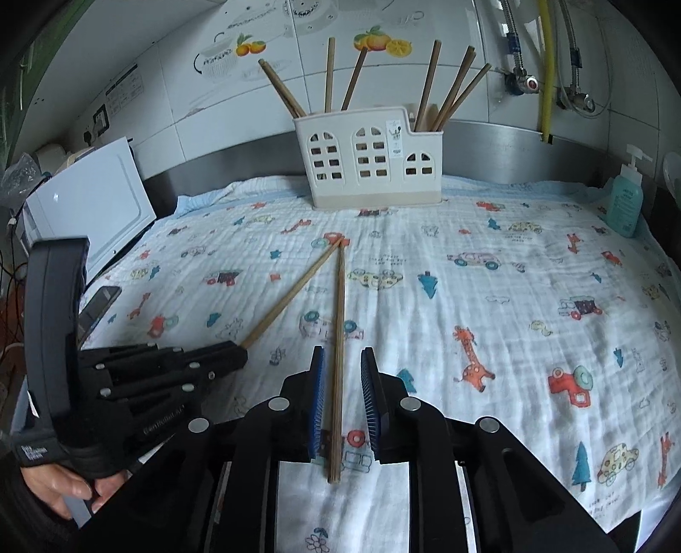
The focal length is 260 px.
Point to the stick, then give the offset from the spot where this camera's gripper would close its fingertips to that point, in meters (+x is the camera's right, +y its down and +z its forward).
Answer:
(294, 294), offset (-0.042, -0.032, 0.109)

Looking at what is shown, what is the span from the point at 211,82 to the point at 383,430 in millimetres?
621

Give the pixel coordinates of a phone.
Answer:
(98,306)

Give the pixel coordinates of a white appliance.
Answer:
(98, 204)

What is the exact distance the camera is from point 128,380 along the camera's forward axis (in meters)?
0.12

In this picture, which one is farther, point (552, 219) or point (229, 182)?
point (229, 182)

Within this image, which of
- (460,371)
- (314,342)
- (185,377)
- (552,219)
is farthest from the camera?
(552,219)

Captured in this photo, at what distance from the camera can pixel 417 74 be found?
12.73 inches

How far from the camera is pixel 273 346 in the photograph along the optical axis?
19.6 cm

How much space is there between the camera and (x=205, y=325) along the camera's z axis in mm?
226

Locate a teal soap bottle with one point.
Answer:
(626,204)

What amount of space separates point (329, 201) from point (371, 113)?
0.469 feet

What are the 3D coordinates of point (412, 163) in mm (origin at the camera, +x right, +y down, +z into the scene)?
(94, -163, 304)

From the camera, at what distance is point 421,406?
7.6cm

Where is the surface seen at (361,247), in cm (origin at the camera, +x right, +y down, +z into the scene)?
(2.4, -4.5, 28.0)

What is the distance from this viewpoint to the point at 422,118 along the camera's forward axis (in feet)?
0.87

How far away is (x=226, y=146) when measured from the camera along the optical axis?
0.47m

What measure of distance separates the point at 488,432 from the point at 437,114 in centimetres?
36.0

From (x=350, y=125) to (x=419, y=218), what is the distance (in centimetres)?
14.8

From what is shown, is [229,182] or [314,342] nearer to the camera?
[314,342]

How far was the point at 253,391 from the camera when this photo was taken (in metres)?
0.17

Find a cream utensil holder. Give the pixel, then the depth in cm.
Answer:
[370,158], 30.6 cm
